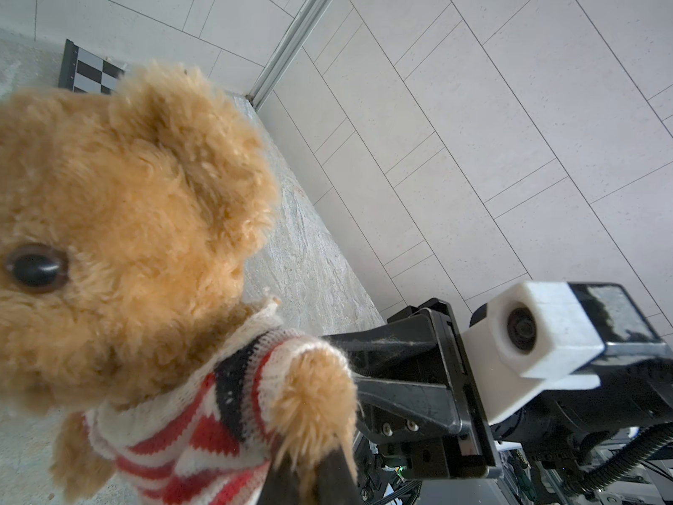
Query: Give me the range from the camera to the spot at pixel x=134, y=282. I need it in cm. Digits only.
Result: 9.2
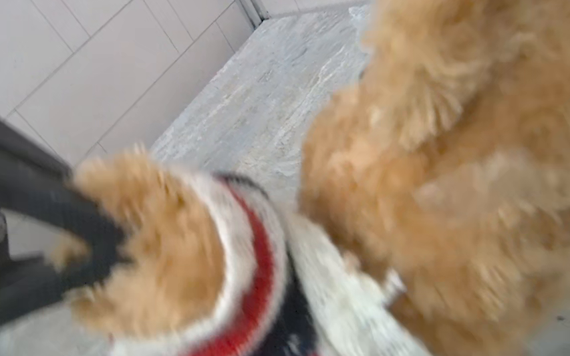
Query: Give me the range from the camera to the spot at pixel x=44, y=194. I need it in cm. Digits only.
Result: 10.6
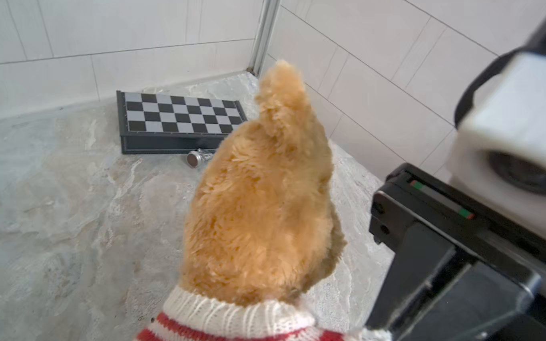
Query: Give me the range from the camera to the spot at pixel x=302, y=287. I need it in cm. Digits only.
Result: 14.7
